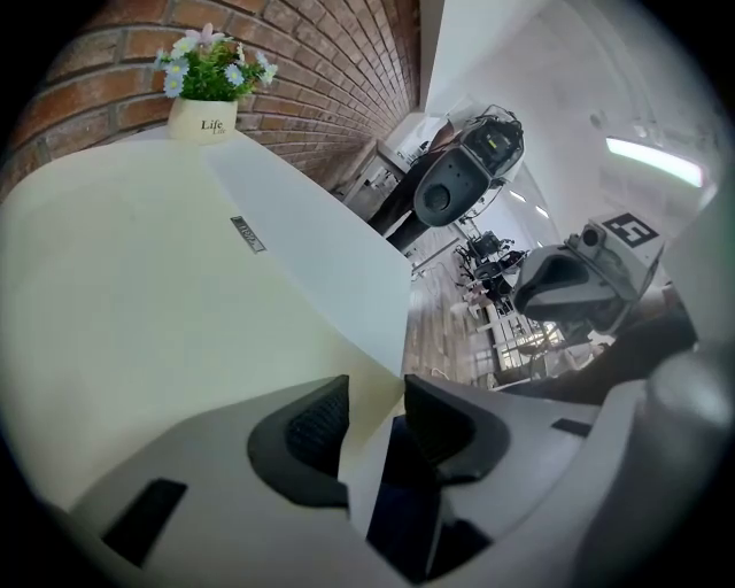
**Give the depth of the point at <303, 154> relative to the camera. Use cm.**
73.0 cm.

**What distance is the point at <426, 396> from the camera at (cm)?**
It's about 7.5 cm away.

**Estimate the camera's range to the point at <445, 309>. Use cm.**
Maybe 207.2 cm.

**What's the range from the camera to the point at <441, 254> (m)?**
It's roughly 1.861 m from the lens.

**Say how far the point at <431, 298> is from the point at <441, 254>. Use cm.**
The distance is about 52.5 cm.

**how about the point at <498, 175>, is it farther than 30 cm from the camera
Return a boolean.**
True

